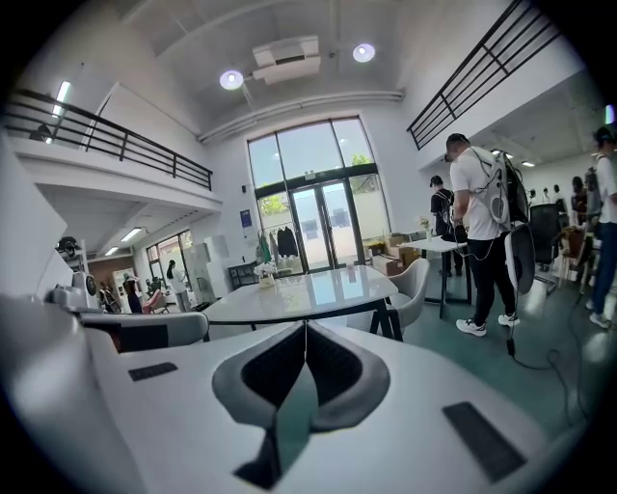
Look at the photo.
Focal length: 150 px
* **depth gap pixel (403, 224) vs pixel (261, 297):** 2.42m
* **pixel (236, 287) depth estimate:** 3.60m
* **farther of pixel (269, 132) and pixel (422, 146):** pixel (269, 132)
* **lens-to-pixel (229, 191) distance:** 3.53m
